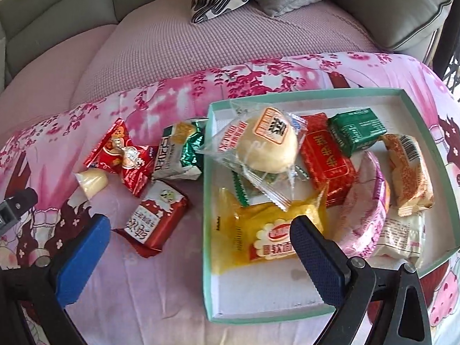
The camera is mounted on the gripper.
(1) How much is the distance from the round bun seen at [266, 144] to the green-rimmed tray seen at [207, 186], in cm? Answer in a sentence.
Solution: The actual distance between the round bun seen at [266, 144] and the green-rimmed tray seen at [207, 186] is close to 7.1 centimeters.
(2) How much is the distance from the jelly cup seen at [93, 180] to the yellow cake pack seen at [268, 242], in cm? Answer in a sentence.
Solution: The actual distance between the jelly cup seen at [93, 180] and the yellow cake pack seen at [268, 242] is close to 21.6 centimeters.
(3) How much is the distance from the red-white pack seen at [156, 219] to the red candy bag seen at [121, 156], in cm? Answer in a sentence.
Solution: The actual distance between the red-white pack seen at [156, 219] and the red candy bag seen at [121, 156] is close to 8.7 centimeters.
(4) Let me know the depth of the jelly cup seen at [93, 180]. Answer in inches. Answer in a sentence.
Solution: Relative to the camera, the jelly cup seen at [93, 180] sits at a depth of 9.8 inches.
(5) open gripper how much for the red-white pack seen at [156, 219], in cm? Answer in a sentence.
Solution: Width-wise, the red-white pack seen at [156, 219] comes in at 4.3 centimeters.
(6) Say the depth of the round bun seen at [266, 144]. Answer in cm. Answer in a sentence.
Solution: In camera coordinates, the round bun seen at [266, 144] has a depth of 16.0 centimeters.
